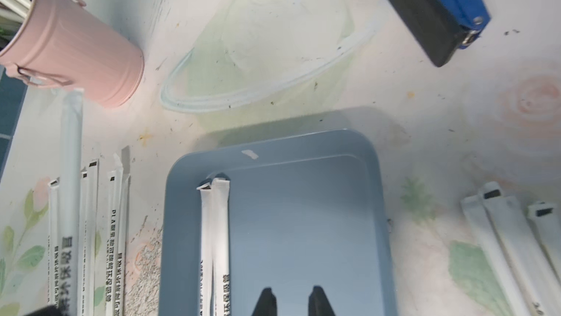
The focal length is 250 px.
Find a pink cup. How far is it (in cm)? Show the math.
Pixel: (63, 51)
Endpoints: (50, 87), (95, 18)
Span in pixels = √((95 − 50)² + (87 − 18)²) = 82 px
True span ≈ 8.7 cm
Distance from the camera = focal length × true span ÷ span in pixels = 250 × 8.7 ÷ 82 = 26.5 cm
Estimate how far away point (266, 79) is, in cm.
26.8
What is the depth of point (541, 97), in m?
0.185
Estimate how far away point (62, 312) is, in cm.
12.3
